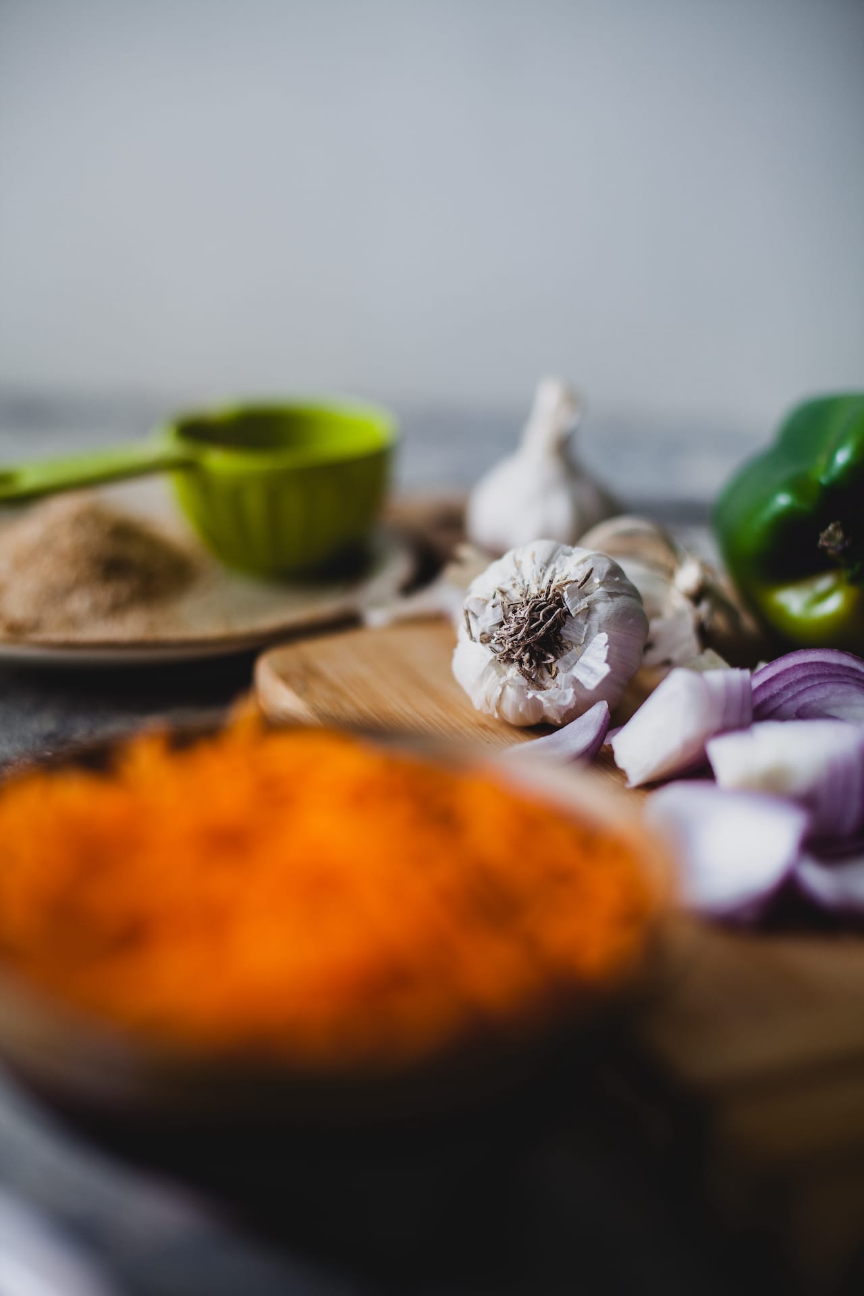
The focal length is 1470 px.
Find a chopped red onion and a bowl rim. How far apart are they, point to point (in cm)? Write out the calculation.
Chopped red onion: at (728, 845), depth: about 32.5 cm
Bowl rim: at (287, 453), depth: about 55.6 cm
Difference in the image plane: about 16.8 cm
Depth difference = 55.6 - 32.5 = 23.1 cm
Total distance = sqrt(difference in the image plane^2 + depth difference^2) = sqrt(16.8^2 + 23.1^2) = 28.6 cm
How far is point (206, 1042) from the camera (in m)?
0.249
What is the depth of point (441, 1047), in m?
0.252
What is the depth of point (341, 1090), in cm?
25.0
